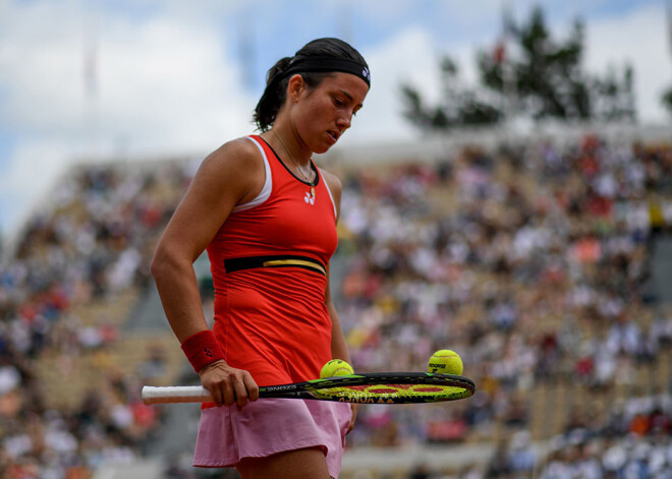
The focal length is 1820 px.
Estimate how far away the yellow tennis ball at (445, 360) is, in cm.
613.3
